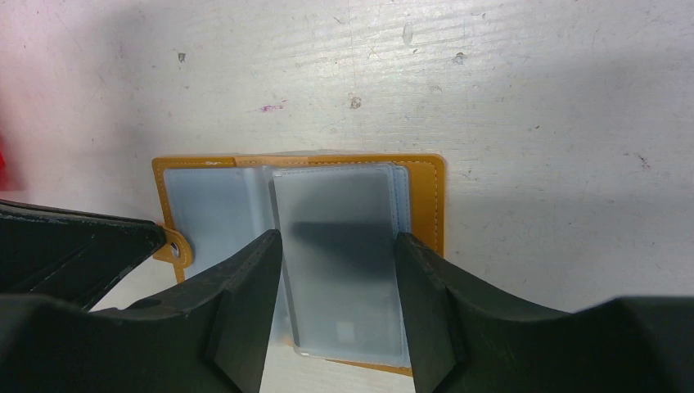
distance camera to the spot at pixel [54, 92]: 219 millimetres.
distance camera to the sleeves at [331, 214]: 159 millimetres.
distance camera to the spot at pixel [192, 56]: 171 millimetres.
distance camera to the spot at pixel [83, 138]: 221 millimetres.
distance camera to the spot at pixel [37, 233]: 154 millimetres.
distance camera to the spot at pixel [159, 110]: 190 millimetres.
